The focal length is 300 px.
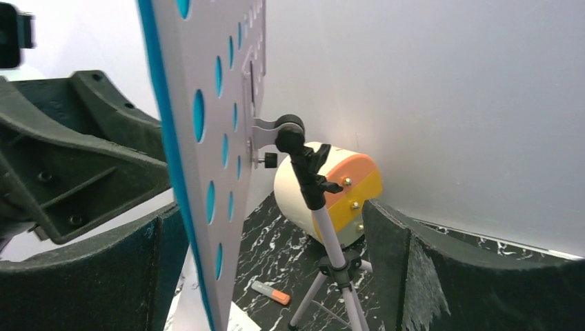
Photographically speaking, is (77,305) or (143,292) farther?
(143,292)

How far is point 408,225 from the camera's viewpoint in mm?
102

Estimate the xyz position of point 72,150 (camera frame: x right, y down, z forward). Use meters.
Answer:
(-0.123, -0.010, 0.165)

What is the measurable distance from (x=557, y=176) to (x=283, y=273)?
0.632 meters

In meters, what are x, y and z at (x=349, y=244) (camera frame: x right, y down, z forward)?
(0.145, 0.196, 0.772)

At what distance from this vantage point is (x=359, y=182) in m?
0.719

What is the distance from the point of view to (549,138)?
1.709 feet

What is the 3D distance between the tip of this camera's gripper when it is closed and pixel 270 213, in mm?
882

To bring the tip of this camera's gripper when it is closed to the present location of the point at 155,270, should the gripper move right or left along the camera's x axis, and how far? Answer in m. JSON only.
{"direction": "left", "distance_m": 0.041}

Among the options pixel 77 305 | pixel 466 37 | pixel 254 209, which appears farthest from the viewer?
pixel 254 209

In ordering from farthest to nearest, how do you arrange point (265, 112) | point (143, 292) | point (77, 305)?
point (265, 112) > point (143, 292) > point (77, 305)

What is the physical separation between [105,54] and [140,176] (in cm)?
69.0

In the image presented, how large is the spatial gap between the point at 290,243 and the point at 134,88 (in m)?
0.589

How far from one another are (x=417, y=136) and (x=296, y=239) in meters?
0.441

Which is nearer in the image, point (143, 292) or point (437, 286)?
point (437, 286)

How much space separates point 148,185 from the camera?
0.536ft

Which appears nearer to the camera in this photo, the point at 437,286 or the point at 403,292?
the point at 437,286

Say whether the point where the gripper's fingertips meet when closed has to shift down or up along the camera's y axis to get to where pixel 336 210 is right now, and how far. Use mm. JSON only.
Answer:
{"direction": "down", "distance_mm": 81}

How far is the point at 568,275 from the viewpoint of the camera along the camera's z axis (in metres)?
0.043

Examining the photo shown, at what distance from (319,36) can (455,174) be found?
444 mm

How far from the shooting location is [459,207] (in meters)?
0.715

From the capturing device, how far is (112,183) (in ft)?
0.548

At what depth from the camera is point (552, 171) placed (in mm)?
546

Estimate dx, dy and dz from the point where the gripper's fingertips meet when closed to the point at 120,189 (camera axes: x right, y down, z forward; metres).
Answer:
(-0.090, -0.006, 0.018)

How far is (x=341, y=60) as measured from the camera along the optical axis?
69.4cm

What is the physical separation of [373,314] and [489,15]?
599 mm

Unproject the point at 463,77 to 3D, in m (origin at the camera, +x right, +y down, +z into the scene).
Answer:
(0.318, -0.170, 0.553)
